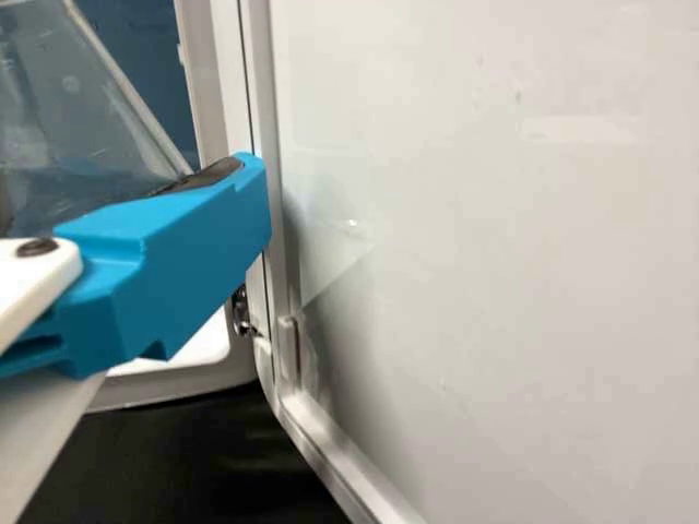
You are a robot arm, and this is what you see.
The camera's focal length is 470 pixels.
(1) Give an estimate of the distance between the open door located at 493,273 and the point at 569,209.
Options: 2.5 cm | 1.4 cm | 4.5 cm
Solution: 2.5 cm
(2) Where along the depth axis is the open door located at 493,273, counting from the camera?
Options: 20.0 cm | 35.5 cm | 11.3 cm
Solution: 11.3 cm
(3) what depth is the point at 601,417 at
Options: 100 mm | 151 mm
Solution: 100 mm
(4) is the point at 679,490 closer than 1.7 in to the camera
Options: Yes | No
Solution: No
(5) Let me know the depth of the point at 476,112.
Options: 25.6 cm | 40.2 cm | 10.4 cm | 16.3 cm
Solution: 10.4 cm
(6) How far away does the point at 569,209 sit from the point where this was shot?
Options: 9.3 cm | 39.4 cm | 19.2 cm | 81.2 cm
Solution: 9.3 cm
